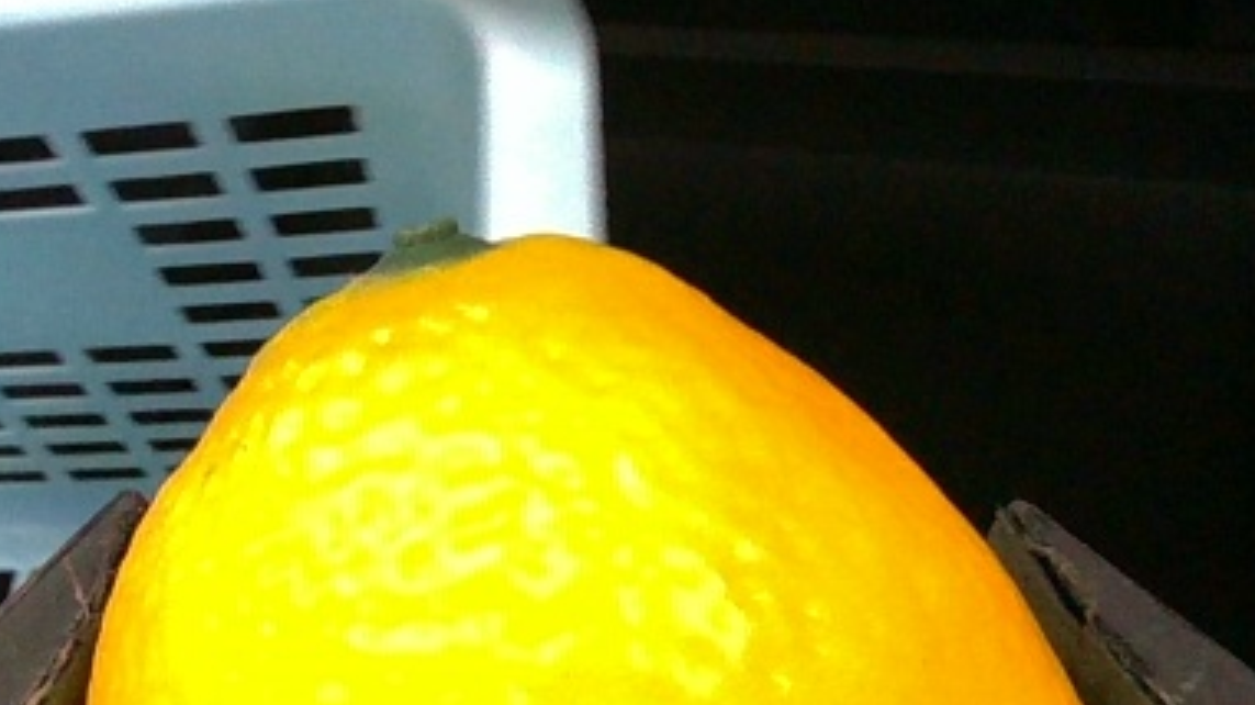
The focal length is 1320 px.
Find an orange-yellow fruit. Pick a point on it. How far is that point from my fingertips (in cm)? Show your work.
Where the fingertips would meet: pixel (578, 547), depth ≈ 10.0 cm
Orange-yellow fruit: pixel (558, 673), depth ≈ 6.5 cm
Ahead = object depth − fingertip depth = 6.5 − 10.0 = -3.5 cm
Right of the fingertips ≈ -0.4 cm
Down from the fingertips ≈ -0.2 cm
Distance = √(ahead² + right² + down²) = √((-3.5)² + (-0.4)² + (-0.2)²) = 3.5 cm
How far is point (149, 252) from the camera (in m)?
0.277
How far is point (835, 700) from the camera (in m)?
0.066
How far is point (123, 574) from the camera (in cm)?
7.9
